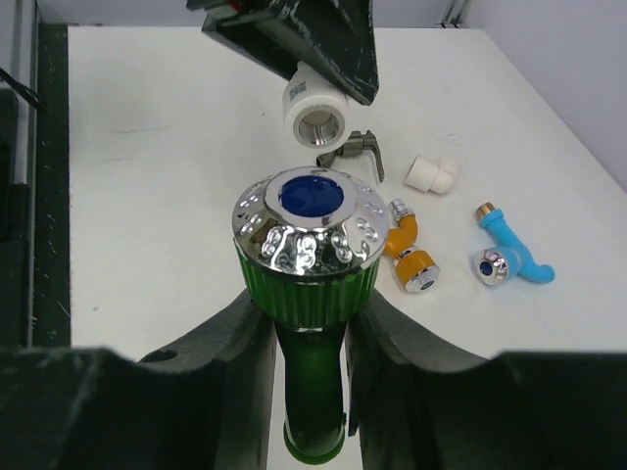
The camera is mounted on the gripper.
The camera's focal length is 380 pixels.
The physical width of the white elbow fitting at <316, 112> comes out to 1.6 inches.
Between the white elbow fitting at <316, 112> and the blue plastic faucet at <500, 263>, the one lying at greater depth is the blue plastic faucet.
